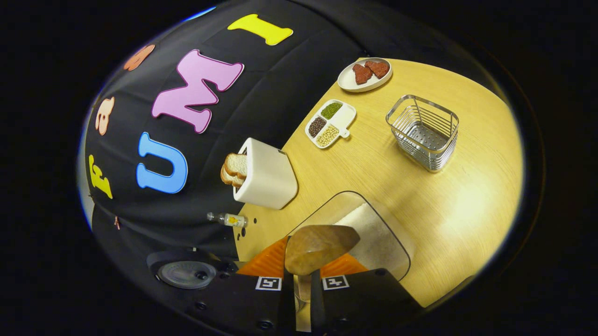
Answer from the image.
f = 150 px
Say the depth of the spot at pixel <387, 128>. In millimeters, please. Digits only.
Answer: 283
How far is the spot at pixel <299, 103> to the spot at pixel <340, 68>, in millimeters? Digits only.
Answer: 334
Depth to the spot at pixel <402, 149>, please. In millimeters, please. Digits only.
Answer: 229
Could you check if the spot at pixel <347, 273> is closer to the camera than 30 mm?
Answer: no
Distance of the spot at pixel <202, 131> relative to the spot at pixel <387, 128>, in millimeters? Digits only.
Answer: 632
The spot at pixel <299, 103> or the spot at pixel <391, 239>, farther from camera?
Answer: spot at pixel <299, 103>
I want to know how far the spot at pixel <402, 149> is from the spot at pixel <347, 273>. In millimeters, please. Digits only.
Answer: 257
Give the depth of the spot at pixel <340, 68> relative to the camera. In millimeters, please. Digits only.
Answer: 578
